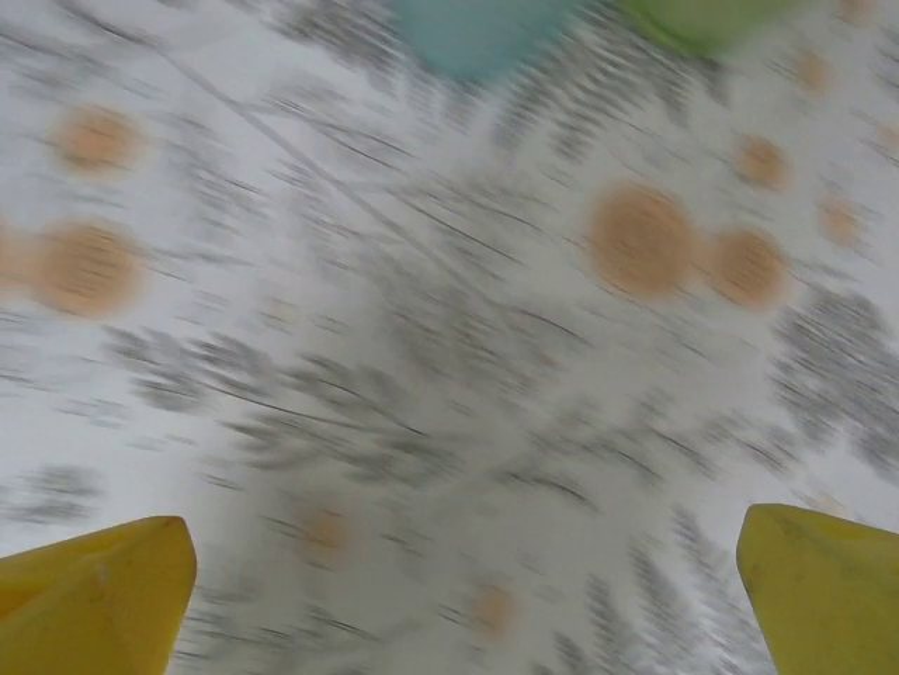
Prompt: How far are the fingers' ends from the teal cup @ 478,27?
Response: It's 0.129 metres.

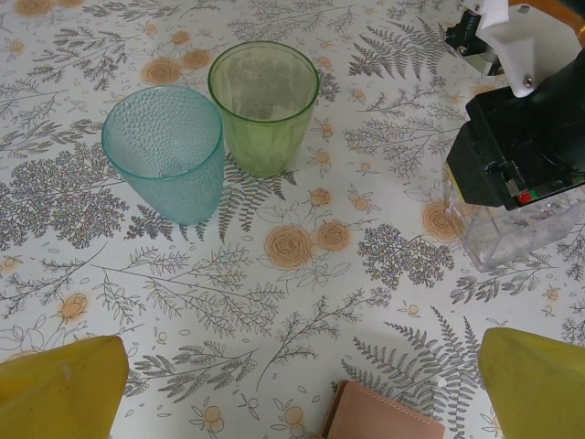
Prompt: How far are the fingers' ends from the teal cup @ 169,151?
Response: It's 0.248 metres.

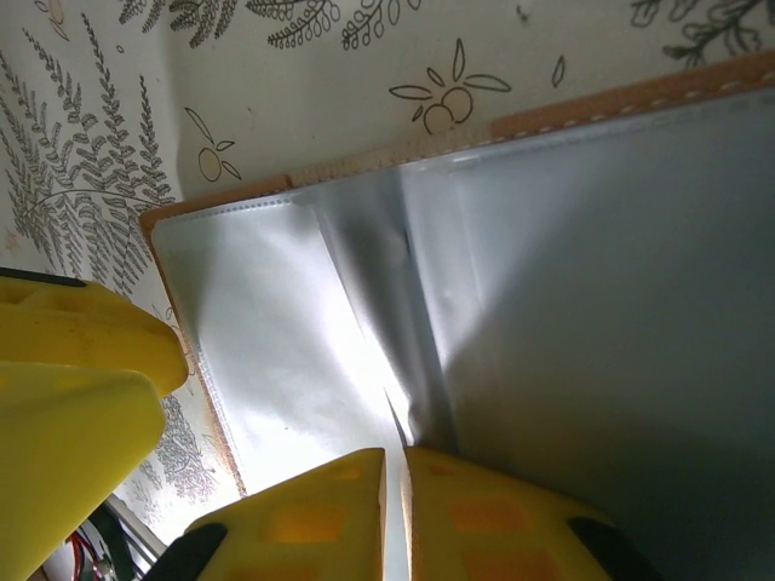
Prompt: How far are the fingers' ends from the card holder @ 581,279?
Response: It's 0.053 metres.

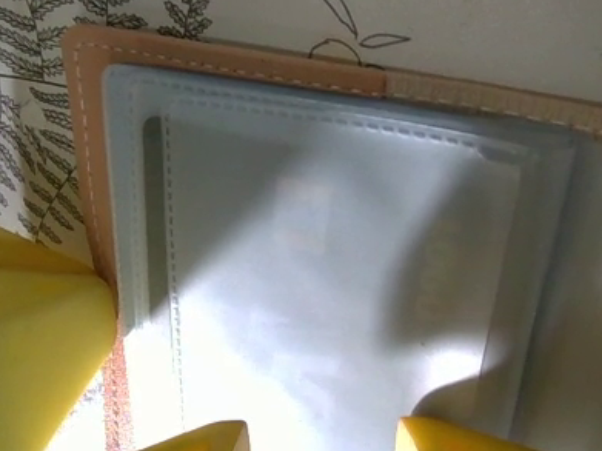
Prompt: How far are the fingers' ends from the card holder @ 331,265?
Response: It's 0.028 metres.

